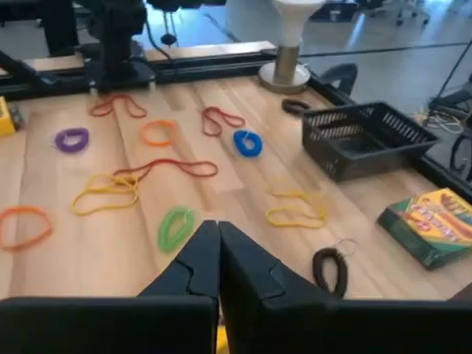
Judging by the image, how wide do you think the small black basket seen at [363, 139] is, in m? 0.162 m
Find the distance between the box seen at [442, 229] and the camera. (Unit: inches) 13.0 in
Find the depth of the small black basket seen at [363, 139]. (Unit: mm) 499 mm
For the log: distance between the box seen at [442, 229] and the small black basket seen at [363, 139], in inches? 8.1 in
